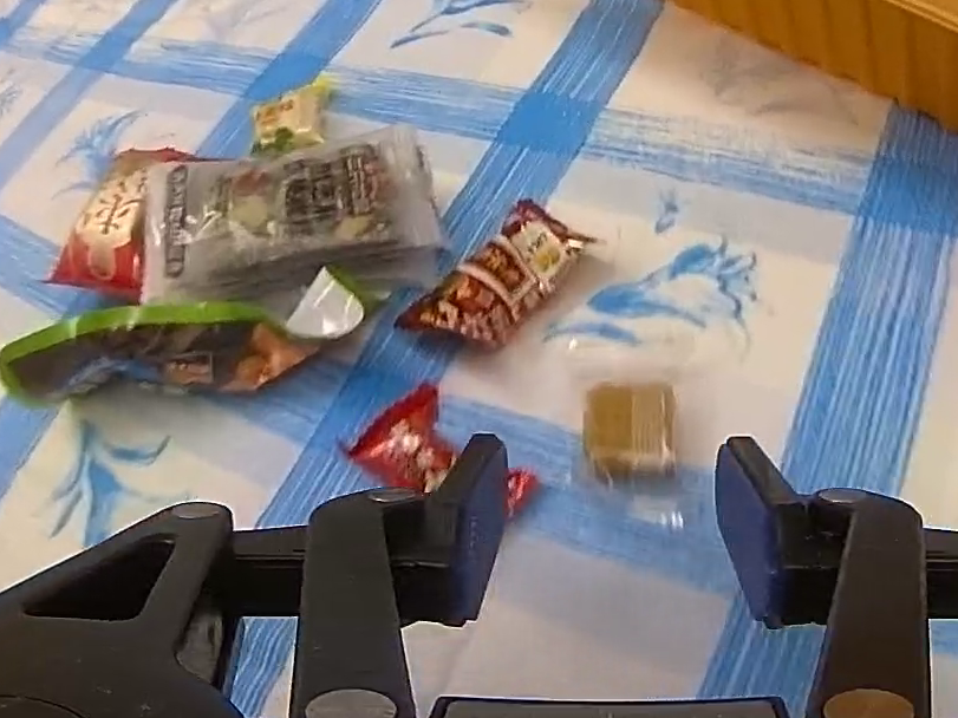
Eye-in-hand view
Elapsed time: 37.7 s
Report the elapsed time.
37.7 s
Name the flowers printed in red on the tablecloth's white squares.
The floral prints are blue, not red.
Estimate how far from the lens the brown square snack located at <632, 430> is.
around 7.7 inches
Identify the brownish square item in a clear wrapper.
A wrapped snack piece.
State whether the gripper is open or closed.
The gripper is open.
